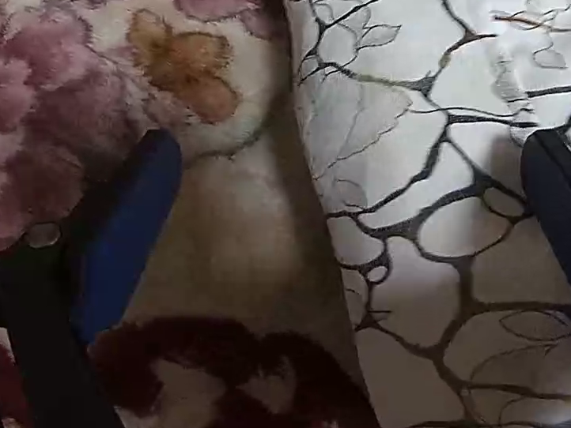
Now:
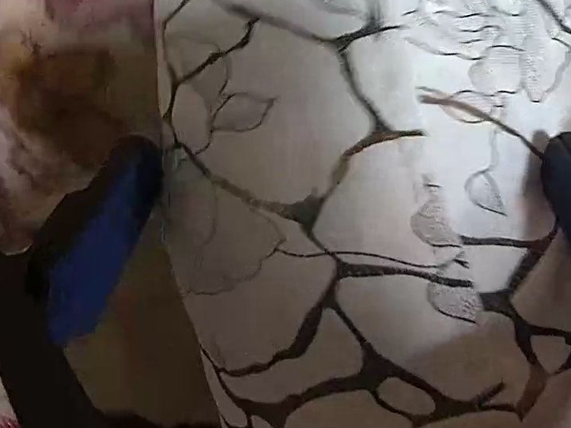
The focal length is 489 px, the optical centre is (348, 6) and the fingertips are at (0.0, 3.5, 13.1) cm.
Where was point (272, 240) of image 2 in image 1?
[403, 104]
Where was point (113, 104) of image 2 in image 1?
[231, 78]
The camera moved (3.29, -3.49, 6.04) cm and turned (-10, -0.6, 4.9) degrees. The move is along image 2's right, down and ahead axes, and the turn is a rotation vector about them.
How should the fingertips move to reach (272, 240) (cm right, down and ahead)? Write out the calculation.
Match in image 1: (403, 104)
Lens distortion: too large to triangulate
Estimated depth: about 8.6 cm
Right of the camera: about -1.5 cm
Down from the camera: about 4.5 cm
From the fingertips = (right, down, depth) - fingertips = (-1.5, 4.5, 8.6) - (0.0, 3.5, 13.1) = (-1.5, 1.0, -4.5) cm
Between the fingers? maybe
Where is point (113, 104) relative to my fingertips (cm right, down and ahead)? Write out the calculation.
Match in image 1: (231, 78)
Lens distortion: too large to triangulate
Estimated depth: about 15.2 cm
Right of the camera: about -8.1 cm
Down from the camera: about 3.4 cm
From the fingertips = (right, down, depth) - fingertips = (-8.1, 3.4, 15.2) - (0.0, 3.5, 13.1) = (-8.1, -0.1, 2.1) cm
Between the fingers? no
